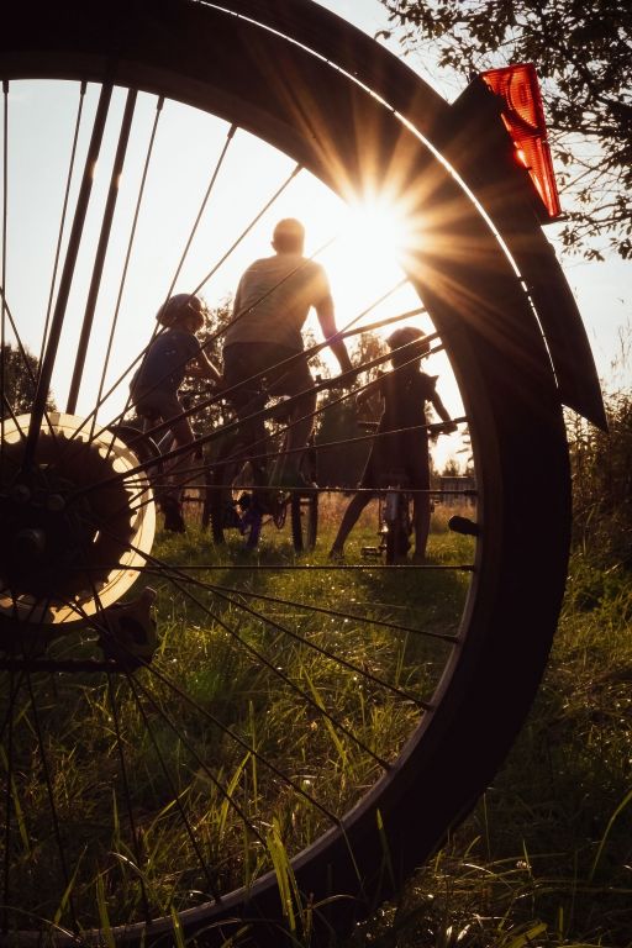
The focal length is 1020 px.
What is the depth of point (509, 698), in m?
2.106
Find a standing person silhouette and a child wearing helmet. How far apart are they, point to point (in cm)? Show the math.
Standing person silhouette: pixel (280, 341), depth ≈ 461.2 cm
Child wearing helmet: pixel (167, 384), depth ≈ 453.3 cm
Difference across the image ≈ 53.9 cm
Depth difference = 461.2 - 453.3 = 7.9 cm
Total distance = √(difference across the image² + depth difference²) = √(53.9² + 7.9²) = 54.5 cm
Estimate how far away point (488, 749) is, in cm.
211.1
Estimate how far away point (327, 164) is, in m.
2.121
